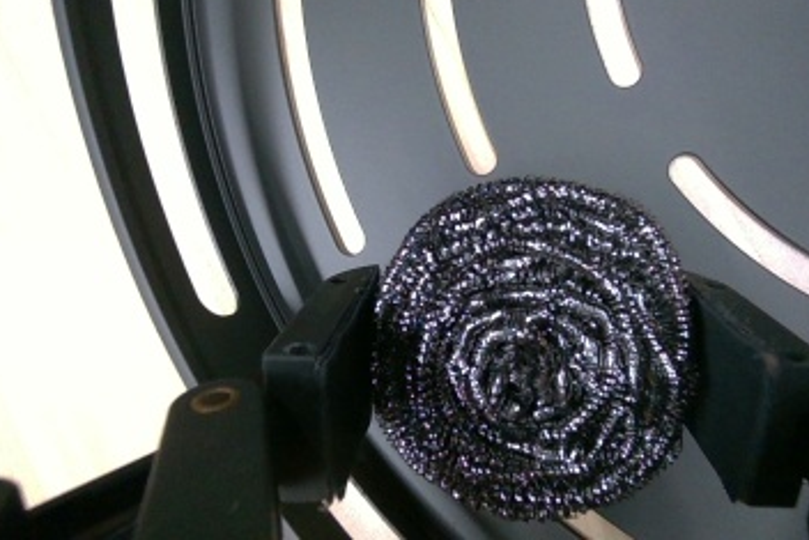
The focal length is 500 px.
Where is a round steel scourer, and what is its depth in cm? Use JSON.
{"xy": [534, 366], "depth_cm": 6.9}
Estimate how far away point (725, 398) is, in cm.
7.0
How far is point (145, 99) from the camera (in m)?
0.143
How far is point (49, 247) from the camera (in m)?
0.152
